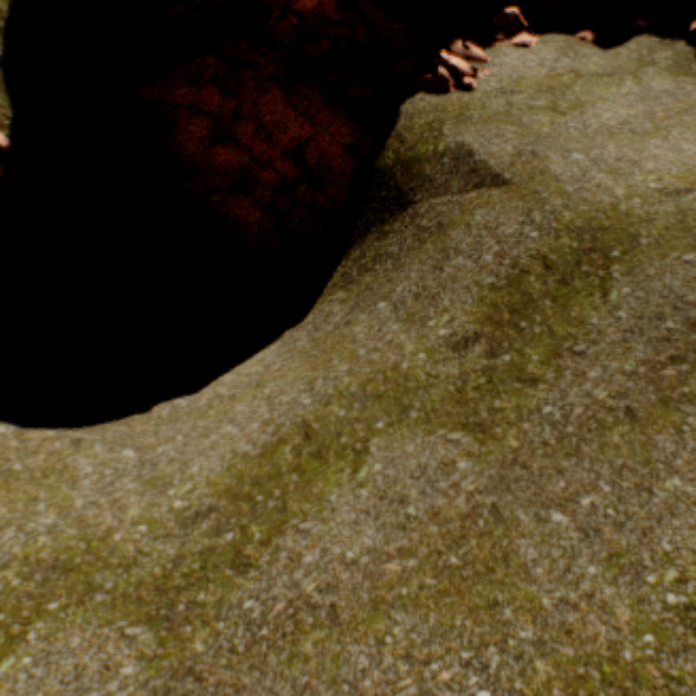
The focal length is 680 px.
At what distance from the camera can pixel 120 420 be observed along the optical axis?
8061mm

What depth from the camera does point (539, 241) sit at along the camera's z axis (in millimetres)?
7186

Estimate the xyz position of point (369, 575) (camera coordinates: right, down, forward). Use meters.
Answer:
(0.22, 1.80, 5.70)

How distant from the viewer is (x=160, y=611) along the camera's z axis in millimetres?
6070

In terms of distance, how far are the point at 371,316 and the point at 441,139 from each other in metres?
2.71

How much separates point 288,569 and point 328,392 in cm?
181

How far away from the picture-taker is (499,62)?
985 centimetres

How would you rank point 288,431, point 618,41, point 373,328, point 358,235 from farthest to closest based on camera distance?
point 618,41, point 358,235, point 373,328, point 288,431

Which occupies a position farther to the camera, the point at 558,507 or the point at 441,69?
the point at 441,69

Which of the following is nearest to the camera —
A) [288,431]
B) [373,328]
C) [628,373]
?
[628,373]

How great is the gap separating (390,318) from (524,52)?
554 cm

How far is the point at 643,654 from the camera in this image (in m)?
4.82

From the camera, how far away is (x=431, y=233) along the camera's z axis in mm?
8034

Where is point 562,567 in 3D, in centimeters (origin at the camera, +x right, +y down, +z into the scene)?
(172, 172, 534)

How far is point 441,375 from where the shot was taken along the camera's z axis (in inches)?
267

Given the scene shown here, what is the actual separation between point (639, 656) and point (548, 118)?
6.64 metres

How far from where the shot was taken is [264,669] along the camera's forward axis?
5.52 metres

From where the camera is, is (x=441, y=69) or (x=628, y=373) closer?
(x=628, y=373)

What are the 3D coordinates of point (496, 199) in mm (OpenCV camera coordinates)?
(1782, -1771, 7746)

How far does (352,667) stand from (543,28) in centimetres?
994

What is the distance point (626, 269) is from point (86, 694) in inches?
232

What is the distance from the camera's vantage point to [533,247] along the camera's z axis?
23.5ft

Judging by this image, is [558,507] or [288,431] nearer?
[558,507]
